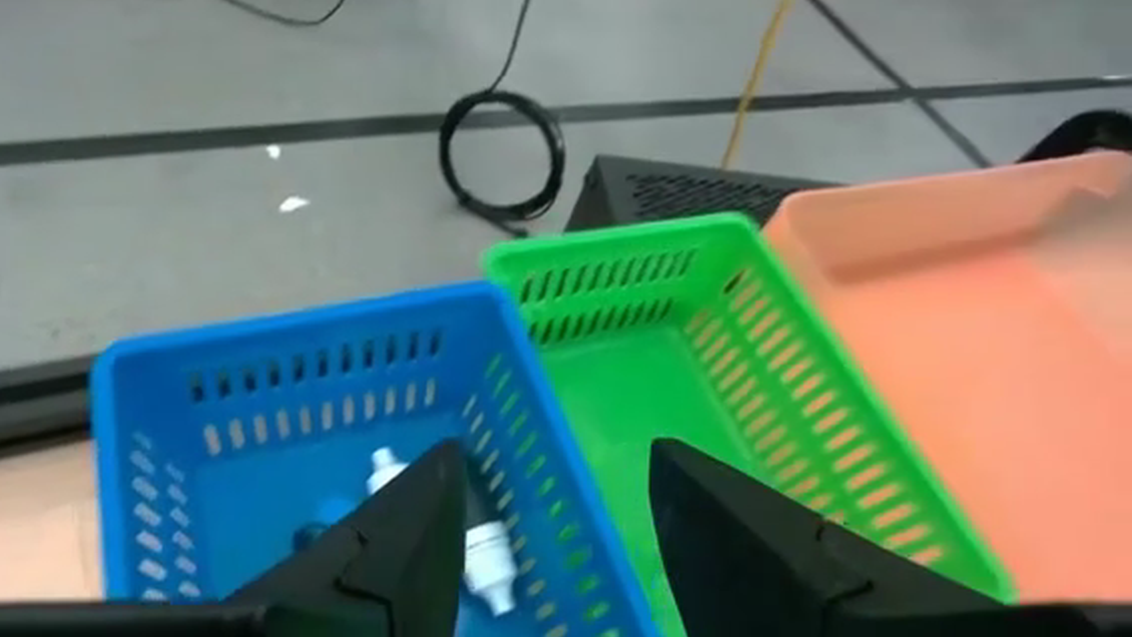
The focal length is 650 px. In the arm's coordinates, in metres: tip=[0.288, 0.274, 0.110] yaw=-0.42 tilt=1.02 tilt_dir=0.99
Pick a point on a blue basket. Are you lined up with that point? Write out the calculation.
Blue basket: at (247, 407)
Where the gripper would land if it went straight down: (438, 628)
Error right in the image ≈ -0.066 m
Error up in the image ≈ 0.050 m
Image right, in the arm's axes = (cos(yaw), sin(yaw)) = (cos(-0.42), sin(-0.42)) = (0.913, -0.408)
Image up, in the arm's axes = (-sin(yaw), cos(yaw)) = (0.408, 0.913)
Move = error right · image right + error up · image up = -0.066 · (0.913, -0.408) + 0.050 · (0.408, 0.913) = (-0.040, 0.073) m
Goal = tip + move = (0.288, 0.274) + (-0.040, 0.073) = (0.248, 0.347) m
Length of the move = √((-0.040)² + 0.073²) = 0.083 m
Lined up (within 0.02 m)? 0.083 ≥ 0.02, so no
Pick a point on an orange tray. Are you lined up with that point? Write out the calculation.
Orange tray: at (960, 269)
Where the gripper would land if it went straight down: (438, 628)
Error right in the image ≈ 0.270 m
Error up in the image ≈ 0.195 m
Image right, in the arm's axes = (cos(yaw), sin(yaw)) = (cos(-0.42), sin(-0.42)) = (0.913, -0.408)
Image up, in the arm's axes = (-sin(yaw), cos(yaw)) = (0.408, 0.913)
Move = error right · image right + error up · image up = 0.270 · (0.913, -0.408) + 0.195 · (0.408, 0.913) = (0.326, 0.068) m
Goal = tip + move = (0.288, 0.274) + (0.326, 0.068) = (0.614, 0.342) m
Length of the move = √(0.326² + 0.068²) = 0.333 m
Lined up (within 0.02 m)? 0.333 ≥ 0.02, so no
